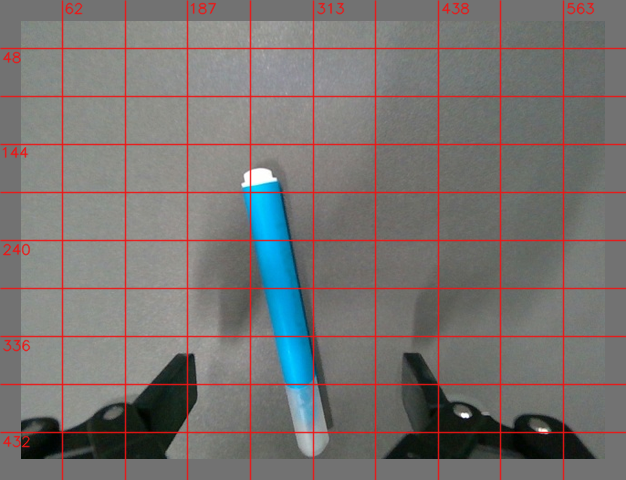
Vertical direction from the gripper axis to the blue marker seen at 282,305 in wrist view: Up.
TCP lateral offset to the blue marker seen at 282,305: Left: 0.003 m.
